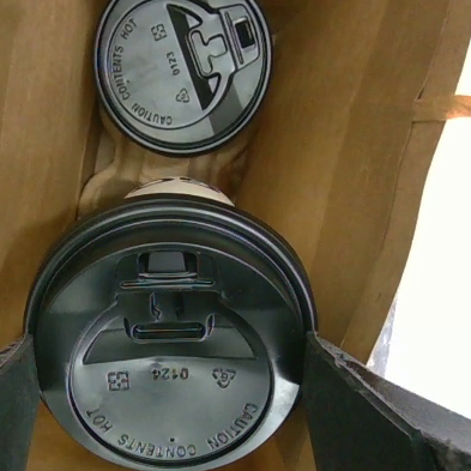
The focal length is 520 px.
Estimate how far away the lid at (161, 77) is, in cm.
25.7
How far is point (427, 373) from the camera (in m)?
0.79
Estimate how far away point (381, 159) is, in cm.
18.2
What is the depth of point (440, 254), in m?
0.71
